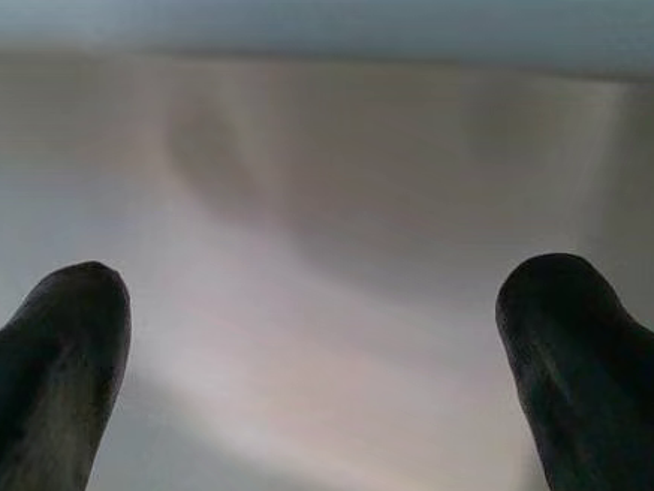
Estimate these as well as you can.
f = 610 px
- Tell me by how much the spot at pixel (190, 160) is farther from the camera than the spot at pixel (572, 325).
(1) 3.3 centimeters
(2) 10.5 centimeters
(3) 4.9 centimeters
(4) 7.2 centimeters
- (4)
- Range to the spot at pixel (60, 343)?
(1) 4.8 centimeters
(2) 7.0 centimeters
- (2)
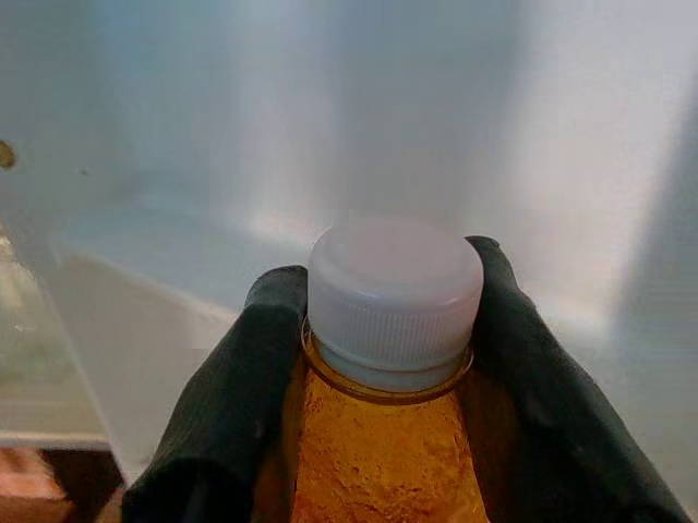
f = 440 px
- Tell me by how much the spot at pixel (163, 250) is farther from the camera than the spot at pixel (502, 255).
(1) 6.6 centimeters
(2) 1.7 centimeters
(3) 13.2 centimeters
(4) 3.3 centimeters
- (3)
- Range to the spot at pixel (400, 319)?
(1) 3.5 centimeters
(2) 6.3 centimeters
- (2)
